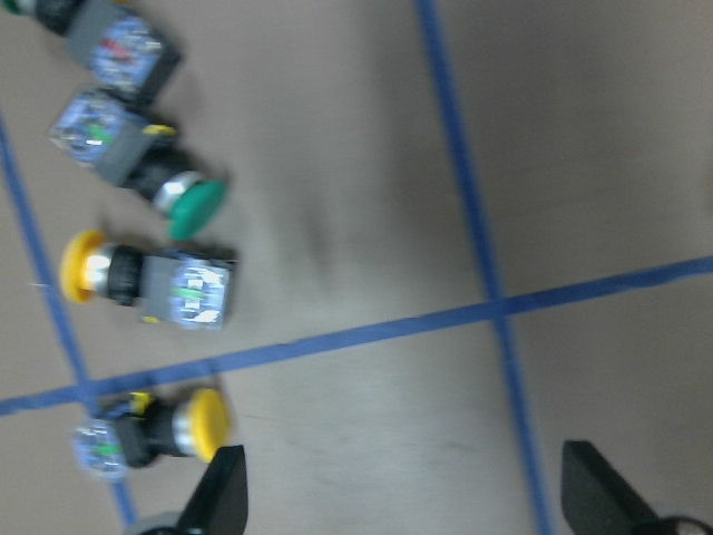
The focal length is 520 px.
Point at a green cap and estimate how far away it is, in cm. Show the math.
Location: (196, 206)
Edges: (170, 233), (222, 181)
Apparent size = √((222 - 170)² + (233 - 181)²) = 74 px
True size ≈ 3.5 cm
Distance from the camera = focal length × true size / apparent size = 520 × 3.5 / 74 = 24.6 cm
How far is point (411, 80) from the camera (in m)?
0.266
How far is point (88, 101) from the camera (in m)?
0.243
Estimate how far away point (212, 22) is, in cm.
26.3
